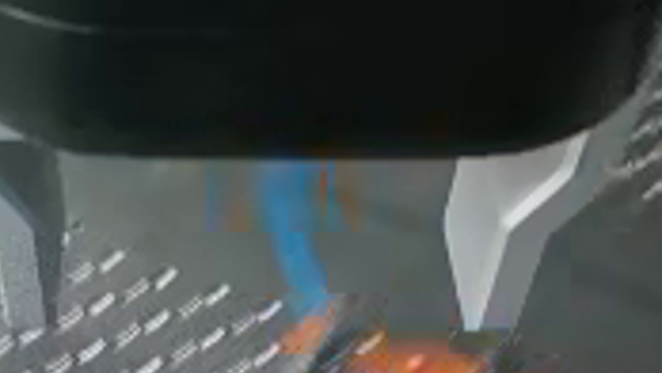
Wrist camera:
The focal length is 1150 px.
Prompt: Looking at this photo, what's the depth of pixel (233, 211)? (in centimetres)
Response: Somewhere near 43.9 centimetres.

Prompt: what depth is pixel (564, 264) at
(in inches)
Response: The camera is 19.6 inches from pixel (564, 264).

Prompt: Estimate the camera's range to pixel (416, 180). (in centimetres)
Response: It's 49.4 centimetres away.

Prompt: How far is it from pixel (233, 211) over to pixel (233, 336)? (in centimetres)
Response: About 6.0 centimetres, straight-line.

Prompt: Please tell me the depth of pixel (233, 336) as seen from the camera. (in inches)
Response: I'd say 15.6 inches.

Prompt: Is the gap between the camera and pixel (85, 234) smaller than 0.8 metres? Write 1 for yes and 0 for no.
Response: 1

